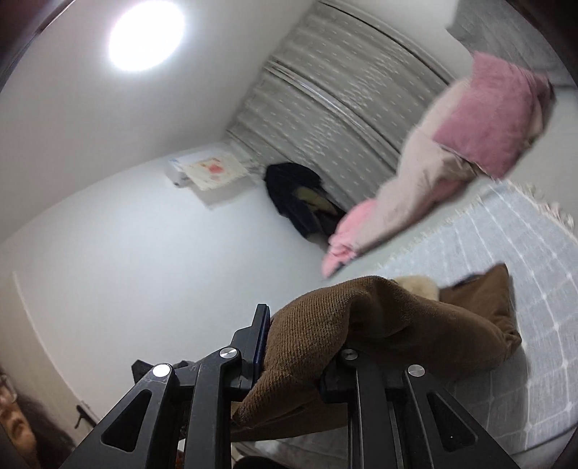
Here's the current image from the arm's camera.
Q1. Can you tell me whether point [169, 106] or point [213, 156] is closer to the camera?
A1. point [169, 106]

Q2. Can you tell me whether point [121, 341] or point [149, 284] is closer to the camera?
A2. point [121, 341]

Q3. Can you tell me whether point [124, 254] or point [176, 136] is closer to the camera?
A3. point [124, 254]

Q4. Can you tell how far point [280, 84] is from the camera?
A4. 7.1 ft

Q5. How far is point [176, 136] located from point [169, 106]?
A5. 1.5 ft

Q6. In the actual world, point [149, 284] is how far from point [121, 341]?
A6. 1.7 ft

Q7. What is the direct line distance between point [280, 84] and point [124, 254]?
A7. 8.2 ft

